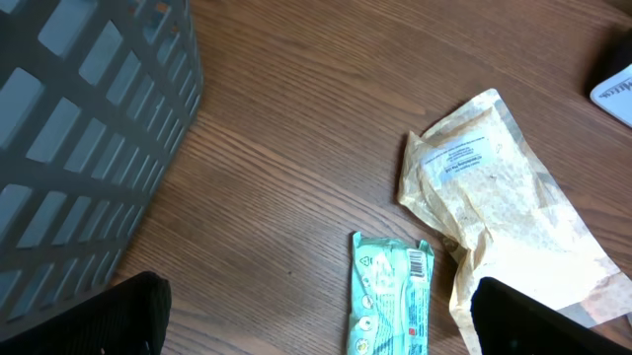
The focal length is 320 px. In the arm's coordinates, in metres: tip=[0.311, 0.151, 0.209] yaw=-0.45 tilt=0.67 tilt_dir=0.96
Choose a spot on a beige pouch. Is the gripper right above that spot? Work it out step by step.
Beige pouch: at (479, 188)
Where the gripper would land: (288, 258)
Offset right in the picture ≈ 0.169 m
Offset up in the picture ≈ 0.064 m
Picture right, in the arm's axes = (cos(yaw), sin(yaw)) = (cos(-0.45), sin(-0.45)) = (0.900, -0.435)
Picture up, in the arm's axes = (-sin(yaw), cos(yaw)) = (0.435, 0.900)
Move = offset right × picture right + offset up × picture up = 0.169 × (0.900, -0.435) + 0.064 × (0.435, 0.900) = (0.180, -0.016) m
New position = tip + move = (0.311, 0.151) + (0.180, -0.016) = (0.491, 0.135) m
Length of the move = √(0.180² + (-0.016)²) = 0.181 m
Lined up (within 0.02 m)? 0.181 ≥ 0.02, so no
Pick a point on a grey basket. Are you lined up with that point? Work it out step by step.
Grey basket: at (102, 69)
Where the gripper would land: (288, 258)
Offset right in the picture ≈ -0.090 m
Offset up in the picture ≈ 0.088 m
Picture right, in the arm's axes = (cos(yaw), sin(yaw)) = (cos(-0.45), sin(-0.45)) = (0.900, -0.435)
Picture up, in the arm's axes = (-sin(yaw), cos(yaw)) = (0.435, 0.900)
Move = offset right × picture right + offset up × picture up = -0.090 × (0.900, -0.435) + 0.088 × (0.435, 0.900) = (-0.043, 0.118) m
New position = tip + move = (0.311, 0.151) + (-0.043, 0.118) = (0.268, 0.269) m
Length of the move = √((-0.043)² + 0.118²) = 0.126 m
Lined up (within 0.02 m)? 0.126 ≥ 0.02, so no
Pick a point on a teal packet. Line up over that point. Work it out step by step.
Teal packet: at (391, 272)
Where the gripper would land: (288, 258)
Offset right in the picture ≈ 0.093 m
Offset up in the picture ≈ -0.012 m
Picture right, in the arm's axes = (cos(yaw), sin(yaw)) = (cos(-0.45), sin(-0.45)) = (0.900, -0.435)
Picture up, in the arm's axes = (-sin(yaw), cos(yaw)) = (0.435, 0.900)
Move = offset right × picture right + offset up × picture up = 0.093 × (0.900, -0.435) + (-0.012) × (0.435, 0.900) = (0.078, -0.051) m
New position = tip + move = (0.311, 0.151) + (0.078, -0.051) = (0.389, 0.100) m
Length of the move = √(0.078² + (-0.051)²) = 0.093 m
Lined up already (within 0.02 m)? 0.093 ≥ 0.02, so no
